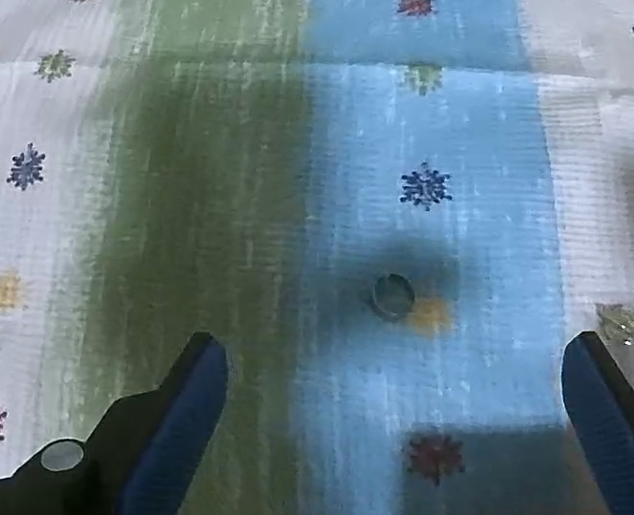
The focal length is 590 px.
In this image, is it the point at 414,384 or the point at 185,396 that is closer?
the point at 185,396

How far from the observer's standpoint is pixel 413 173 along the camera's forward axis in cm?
25.6

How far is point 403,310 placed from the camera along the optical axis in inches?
9.28

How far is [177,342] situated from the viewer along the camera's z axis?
0.226m

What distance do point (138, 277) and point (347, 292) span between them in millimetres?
86

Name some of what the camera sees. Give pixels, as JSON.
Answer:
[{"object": "small ring", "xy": [393, 295]}]

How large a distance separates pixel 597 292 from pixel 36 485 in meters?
0.229

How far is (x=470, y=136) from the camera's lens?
0.262m

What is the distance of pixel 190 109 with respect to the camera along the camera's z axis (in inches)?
10.44

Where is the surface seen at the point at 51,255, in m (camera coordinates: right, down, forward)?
(-0.116, 0.001, 0.238)

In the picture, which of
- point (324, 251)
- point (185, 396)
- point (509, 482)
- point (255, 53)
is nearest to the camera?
point (185, 396)

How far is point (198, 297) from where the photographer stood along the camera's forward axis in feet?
0.768

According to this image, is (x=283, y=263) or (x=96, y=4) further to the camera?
(x=96, y=4)

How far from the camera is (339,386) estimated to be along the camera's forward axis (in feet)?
0.733

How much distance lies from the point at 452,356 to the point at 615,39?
8.14 inches

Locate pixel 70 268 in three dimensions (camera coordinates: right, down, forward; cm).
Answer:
(-10.6, 0.6, 23.6)

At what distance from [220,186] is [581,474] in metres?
0.195

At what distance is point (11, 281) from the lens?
0.765ft
